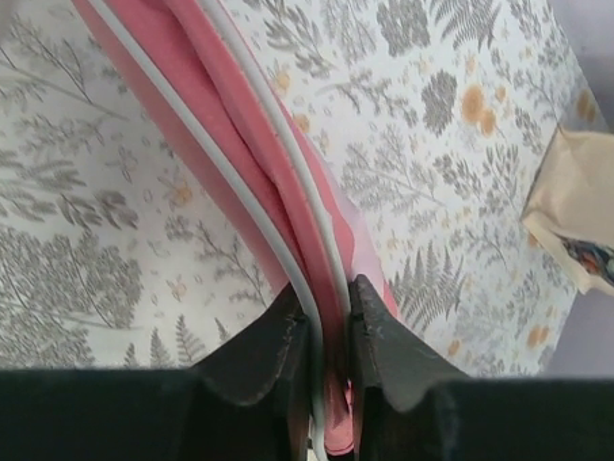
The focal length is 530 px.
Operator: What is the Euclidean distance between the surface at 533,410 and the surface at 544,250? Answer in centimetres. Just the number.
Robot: 79.3
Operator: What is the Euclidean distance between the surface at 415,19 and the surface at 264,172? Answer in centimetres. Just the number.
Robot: 40.9
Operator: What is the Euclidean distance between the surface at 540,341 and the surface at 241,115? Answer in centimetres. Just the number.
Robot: 84.0
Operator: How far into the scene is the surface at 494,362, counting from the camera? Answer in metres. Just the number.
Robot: 0.725
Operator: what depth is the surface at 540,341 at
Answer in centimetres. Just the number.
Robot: 81.9
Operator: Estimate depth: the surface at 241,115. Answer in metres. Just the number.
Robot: 0.096
